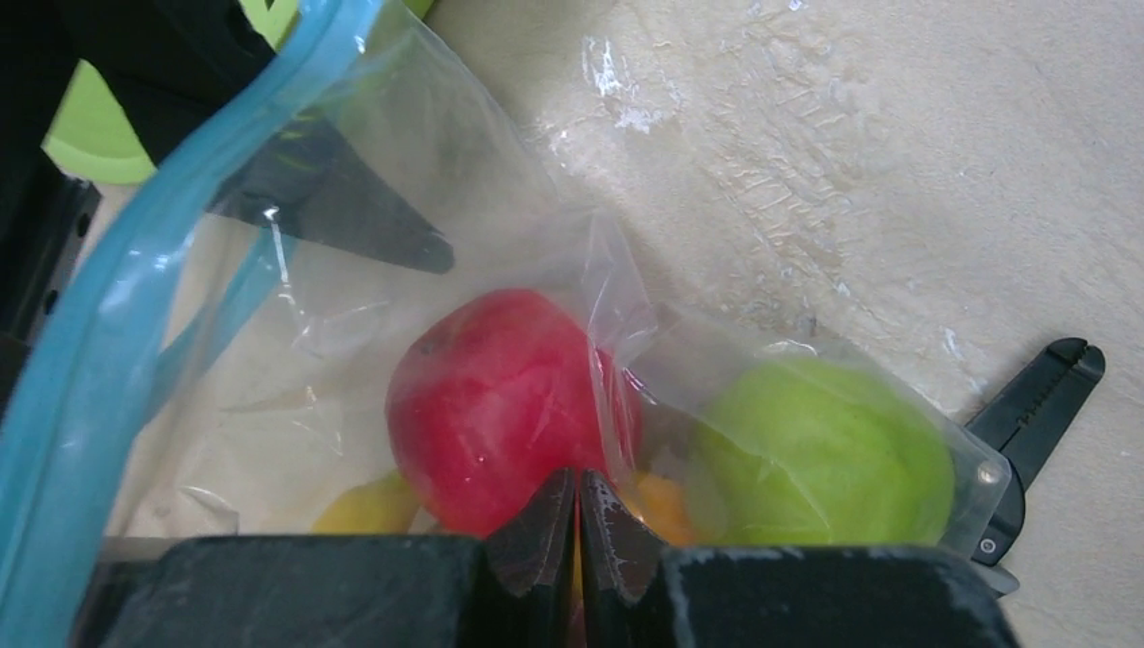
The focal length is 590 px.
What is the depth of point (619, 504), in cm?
10.9
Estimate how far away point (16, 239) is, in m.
0.12
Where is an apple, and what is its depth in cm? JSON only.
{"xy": [490, 398], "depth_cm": 15.3}
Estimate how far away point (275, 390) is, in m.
0.27
